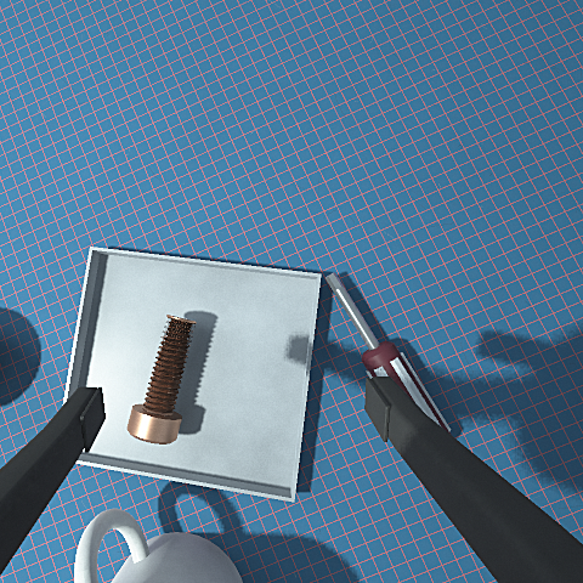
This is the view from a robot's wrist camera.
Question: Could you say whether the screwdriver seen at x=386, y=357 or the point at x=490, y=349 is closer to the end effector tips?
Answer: The screwdriver seen at x=386, y=357.

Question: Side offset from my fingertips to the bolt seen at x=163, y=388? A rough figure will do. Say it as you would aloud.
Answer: Forty-one millimetres left.

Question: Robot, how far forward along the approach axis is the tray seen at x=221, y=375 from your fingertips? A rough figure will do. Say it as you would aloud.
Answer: One hundred eight millimetres.

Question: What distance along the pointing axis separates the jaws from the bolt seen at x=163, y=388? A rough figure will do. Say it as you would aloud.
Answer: Eighty-six millimetres.

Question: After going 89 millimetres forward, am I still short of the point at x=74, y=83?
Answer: Yes.

